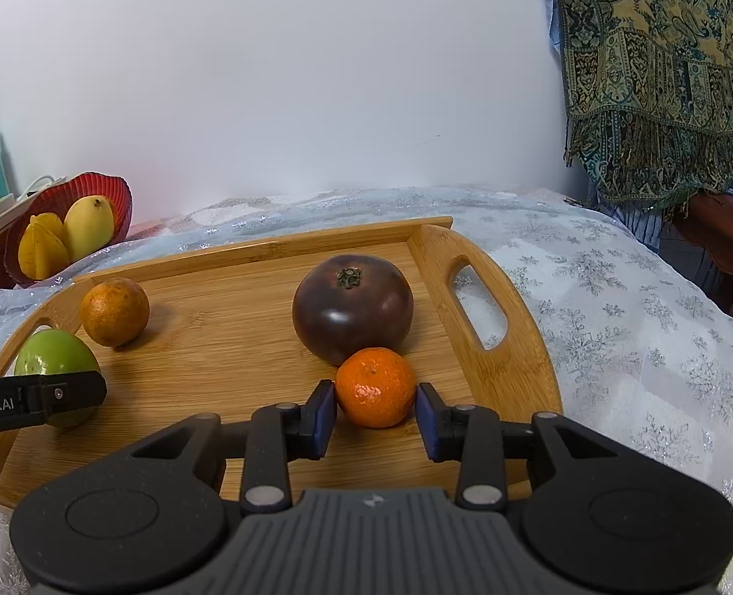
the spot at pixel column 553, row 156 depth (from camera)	584 millimetres.
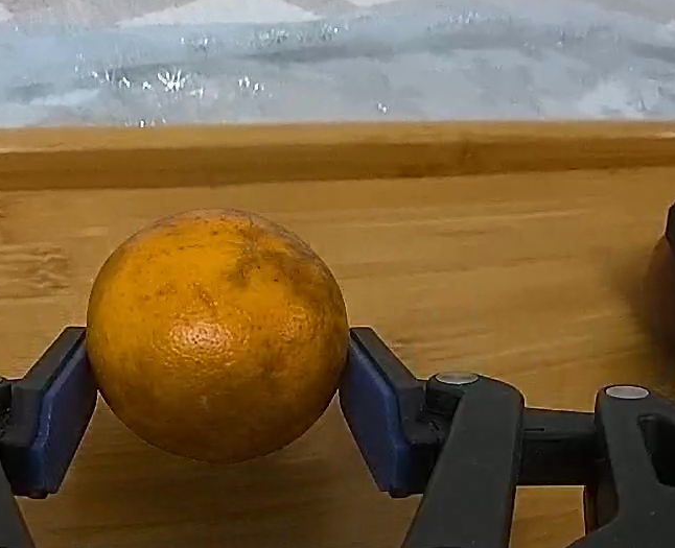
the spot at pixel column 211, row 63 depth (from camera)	314 millimetres.
